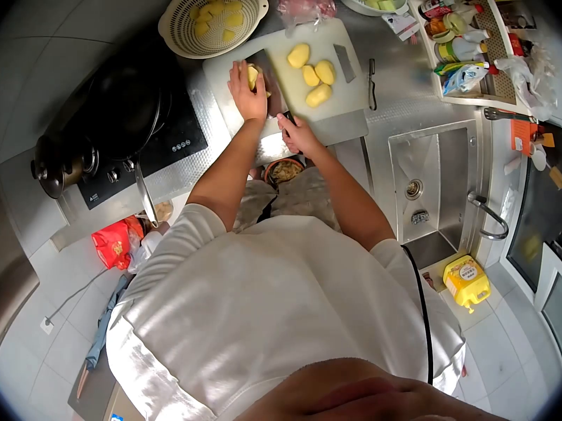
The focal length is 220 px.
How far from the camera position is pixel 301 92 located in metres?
0.521

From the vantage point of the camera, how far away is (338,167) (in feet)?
1.597

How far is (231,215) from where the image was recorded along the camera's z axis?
39.0 centimetres

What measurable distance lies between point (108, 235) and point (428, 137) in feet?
6.474

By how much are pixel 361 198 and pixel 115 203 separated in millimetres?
912

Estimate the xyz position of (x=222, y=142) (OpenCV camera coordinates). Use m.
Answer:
(-0.174, -0.202, 0.604)

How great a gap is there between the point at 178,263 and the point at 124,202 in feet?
2.297

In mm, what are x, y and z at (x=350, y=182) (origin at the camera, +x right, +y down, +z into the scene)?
(152, -62, 456)

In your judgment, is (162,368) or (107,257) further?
(107,257)

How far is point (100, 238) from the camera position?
3.619 ft

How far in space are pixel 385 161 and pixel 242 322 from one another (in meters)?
0.629

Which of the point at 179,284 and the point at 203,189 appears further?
the point at 203,189

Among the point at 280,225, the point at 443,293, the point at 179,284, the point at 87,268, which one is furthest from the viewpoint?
the point at 87,268

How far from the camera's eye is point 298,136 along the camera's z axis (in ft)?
1.723

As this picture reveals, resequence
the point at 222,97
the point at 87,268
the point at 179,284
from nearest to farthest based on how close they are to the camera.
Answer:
the point at 179,284
the point at 222,97
the point at 87,268

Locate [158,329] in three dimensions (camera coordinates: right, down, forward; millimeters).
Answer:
(-127, 126, 175)

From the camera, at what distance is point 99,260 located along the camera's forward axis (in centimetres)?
113.0

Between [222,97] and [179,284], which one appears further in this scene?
[222,97]

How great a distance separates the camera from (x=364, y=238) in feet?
1.283

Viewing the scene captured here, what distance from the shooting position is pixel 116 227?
3.871 feet

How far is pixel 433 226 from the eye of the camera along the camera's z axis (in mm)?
940

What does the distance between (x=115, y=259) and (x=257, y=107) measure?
1.437 m

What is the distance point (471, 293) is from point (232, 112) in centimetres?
120.0
